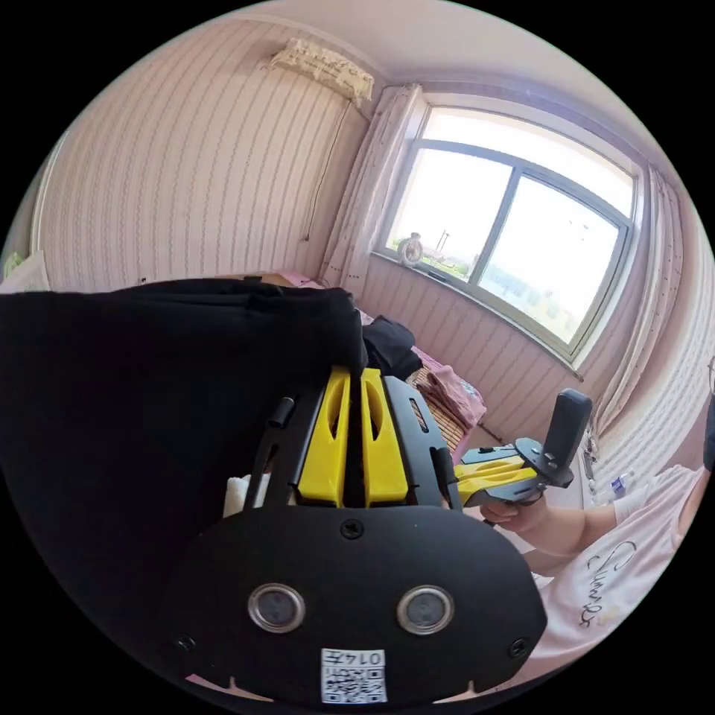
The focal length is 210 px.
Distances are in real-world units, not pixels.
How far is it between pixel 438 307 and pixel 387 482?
214.3cm

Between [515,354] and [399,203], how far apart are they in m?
2.017

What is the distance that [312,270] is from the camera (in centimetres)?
249.7

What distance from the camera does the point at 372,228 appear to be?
2090 millimetres

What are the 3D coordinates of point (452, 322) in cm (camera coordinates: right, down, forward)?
(91.0, -41.0, 190.5)

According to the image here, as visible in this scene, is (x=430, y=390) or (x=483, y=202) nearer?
(x=430, y=390)

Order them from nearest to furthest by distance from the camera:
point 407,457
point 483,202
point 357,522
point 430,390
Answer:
1. point 357,522
2. point 407,457
3. point 430,390
4. point 483,202

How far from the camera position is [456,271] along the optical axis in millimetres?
1886

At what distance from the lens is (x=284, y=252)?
6.853 feet

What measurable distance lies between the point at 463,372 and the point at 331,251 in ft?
6.776

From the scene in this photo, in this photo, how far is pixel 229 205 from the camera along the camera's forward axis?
135.8cm

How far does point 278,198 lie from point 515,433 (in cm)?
334.2

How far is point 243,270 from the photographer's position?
1866mm

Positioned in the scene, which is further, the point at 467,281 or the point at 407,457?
the point at 467,281

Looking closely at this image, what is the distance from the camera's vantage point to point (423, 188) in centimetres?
175.2

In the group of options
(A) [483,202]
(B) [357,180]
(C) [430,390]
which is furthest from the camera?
(B) [357,180]

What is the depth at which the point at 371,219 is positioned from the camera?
79.65 inches

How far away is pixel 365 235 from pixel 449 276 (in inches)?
40.88

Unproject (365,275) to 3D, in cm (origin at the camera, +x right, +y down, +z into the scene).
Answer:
(7.8, -107.7, 241.3)

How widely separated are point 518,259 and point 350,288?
1.819 metres

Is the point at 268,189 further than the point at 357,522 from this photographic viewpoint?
Yes

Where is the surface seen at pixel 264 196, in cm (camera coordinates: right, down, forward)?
(-92.7, -164.6, 152.9)

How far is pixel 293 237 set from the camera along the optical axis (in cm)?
205.7
